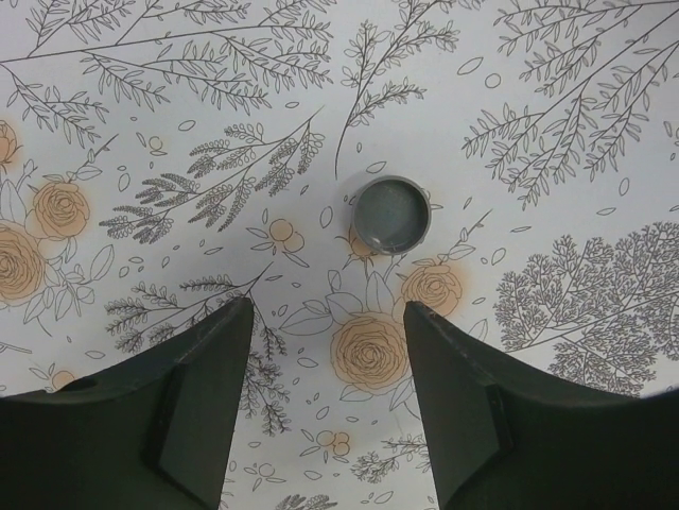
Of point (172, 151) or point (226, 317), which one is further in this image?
point (172, 151)

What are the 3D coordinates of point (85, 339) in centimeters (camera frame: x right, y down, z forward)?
(-12.3, 4.0, 20.6)

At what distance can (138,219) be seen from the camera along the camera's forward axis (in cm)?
19.2

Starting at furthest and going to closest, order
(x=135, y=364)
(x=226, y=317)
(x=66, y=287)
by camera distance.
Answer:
(x=66, y=287)
(x=226, y=317)
(x=135, y=364)

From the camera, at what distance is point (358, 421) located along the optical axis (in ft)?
0.678

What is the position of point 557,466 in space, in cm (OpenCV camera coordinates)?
(3.0, 2.8, 5.5)

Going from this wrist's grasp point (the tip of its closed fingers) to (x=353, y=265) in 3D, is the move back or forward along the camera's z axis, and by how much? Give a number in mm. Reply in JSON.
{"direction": "forward", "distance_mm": 41}

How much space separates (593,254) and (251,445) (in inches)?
7.40

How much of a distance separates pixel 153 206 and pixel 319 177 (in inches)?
3.07

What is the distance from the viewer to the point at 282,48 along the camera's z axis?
0.569 ft

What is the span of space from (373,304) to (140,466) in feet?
0.453

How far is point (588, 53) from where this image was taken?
0.549ft

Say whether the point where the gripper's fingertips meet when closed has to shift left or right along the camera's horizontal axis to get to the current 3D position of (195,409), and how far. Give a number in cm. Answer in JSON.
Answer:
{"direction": "left", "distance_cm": 2.9}

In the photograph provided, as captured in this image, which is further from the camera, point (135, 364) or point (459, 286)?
point (459, 286)

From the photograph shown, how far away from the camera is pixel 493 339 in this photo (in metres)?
0.194

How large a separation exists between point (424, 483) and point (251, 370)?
0.106 meters

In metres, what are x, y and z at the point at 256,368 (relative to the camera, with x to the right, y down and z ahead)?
(-0.037, 0.053, 0.204)

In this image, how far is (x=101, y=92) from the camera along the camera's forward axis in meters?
0.181

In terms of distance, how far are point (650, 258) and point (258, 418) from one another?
198 millimetres

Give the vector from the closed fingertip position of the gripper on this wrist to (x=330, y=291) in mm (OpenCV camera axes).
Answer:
(1, -3, 44)

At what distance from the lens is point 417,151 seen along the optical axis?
0.179m

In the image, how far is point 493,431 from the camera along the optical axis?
7.0 cm

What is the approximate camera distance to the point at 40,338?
20.7cm

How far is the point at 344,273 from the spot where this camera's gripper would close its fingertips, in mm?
44

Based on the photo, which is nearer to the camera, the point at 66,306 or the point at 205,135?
the point at 205,135

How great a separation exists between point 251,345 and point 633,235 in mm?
181

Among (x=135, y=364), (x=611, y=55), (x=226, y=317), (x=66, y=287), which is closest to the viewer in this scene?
(x=135, y=364)
